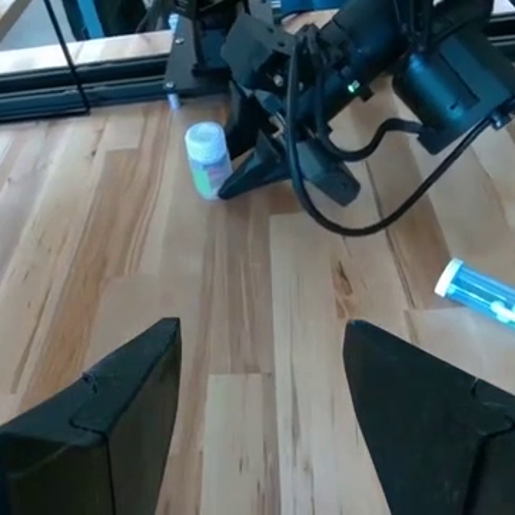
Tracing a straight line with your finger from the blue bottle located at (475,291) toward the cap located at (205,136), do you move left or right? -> Left.
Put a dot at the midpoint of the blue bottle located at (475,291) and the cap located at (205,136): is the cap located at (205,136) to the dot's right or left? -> Left.
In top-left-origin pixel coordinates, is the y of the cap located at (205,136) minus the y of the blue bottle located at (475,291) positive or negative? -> Negative.
